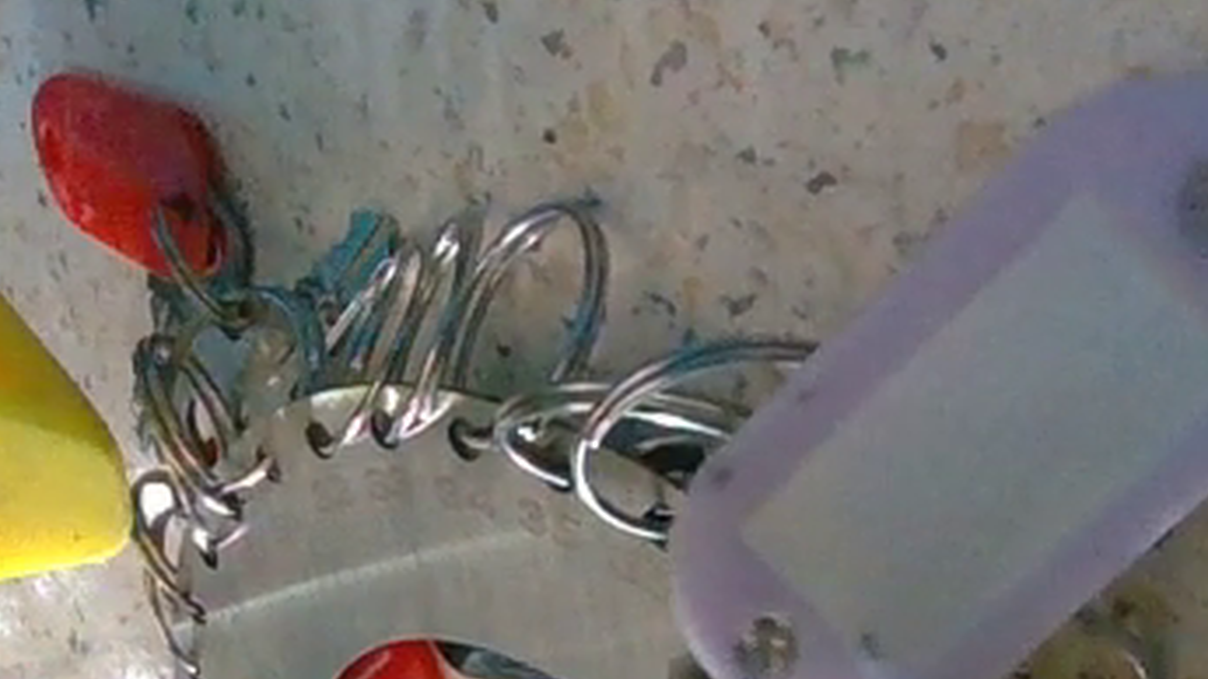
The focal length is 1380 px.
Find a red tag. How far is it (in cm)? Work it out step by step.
Pixel: (124, 152)
Endpoints: (123, 89), (130, 257)
Apparent size = sqrt((130 - 123)^2 + (257 - 89)^2) = 168 px
Physical size: about 2.2 cm
Distance from the camera = focal length * physical size / apparent size = 1380 * 2.2 / 168 = 18.1 cm
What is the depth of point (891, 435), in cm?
8.6
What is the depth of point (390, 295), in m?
0.148
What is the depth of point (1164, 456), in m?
0.083
